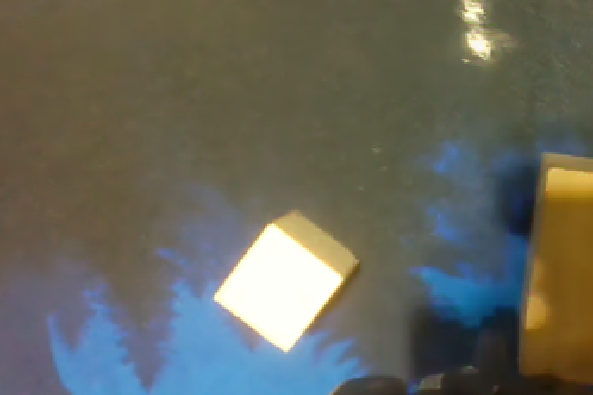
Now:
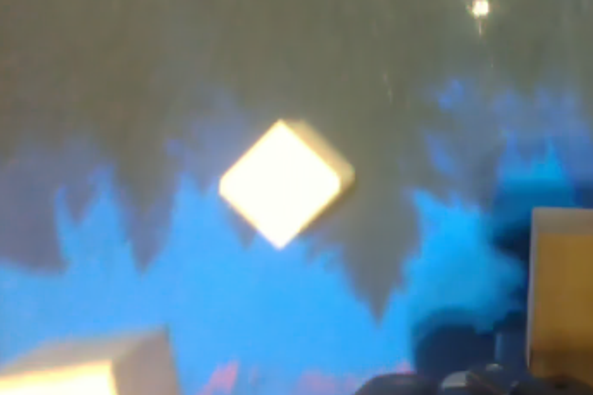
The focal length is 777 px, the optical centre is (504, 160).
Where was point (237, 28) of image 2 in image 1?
[212, 123]
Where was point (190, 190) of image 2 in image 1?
[187, 303]
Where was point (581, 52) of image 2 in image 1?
[579, 99]
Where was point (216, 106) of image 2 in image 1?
[201, 207]
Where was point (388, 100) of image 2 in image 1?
[382, 177]
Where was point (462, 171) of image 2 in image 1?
[470, 240]
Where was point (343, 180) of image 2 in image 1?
[345, 270]
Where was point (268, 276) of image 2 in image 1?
[280, 378]
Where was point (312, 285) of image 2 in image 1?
[328, 381]
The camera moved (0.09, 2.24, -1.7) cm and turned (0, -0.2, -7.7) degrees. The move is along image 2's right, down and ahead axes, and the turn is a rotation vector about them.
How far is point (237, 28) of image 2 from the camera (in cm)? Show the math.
Same point in image 1: (212, 123)
Lens distortion: small
Corrected for the turn = (212, 123) rotated by (0, 0.2, 7.7) degrees = (223, 84)
Shift in y = 84 - 28 = 56 px
Pixels from centre = 84 - 160 = -76 px
Depth = (focal length * move down - pixels from centre * move ahead) / shift = (777 * 2.24 - (-76) * (-1.7)) / 56 = (1740.48 - 129.2) / 56 = 1611.28 / 56 = 28.8 cm
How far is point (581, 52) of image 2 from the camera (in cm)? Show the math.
Same point in image 1: (579, 99)
Lens distortion: small
Corrected for the turn = (579, 99) rotated by (0, 0.2, 7.7) degrees = (589, 110)
Shift in y = 110 - 52 = 58 px
Pixels from centre = 110 - 160 = -50 px
Depth = (focal length * move down - pixels from centre * move ahead) / shift = (777 * 2.24 - (-50) * (-1.7)) / 58 = (1740.48 - 85) / 58 = 1655.48 / 58 = 28.5 cm
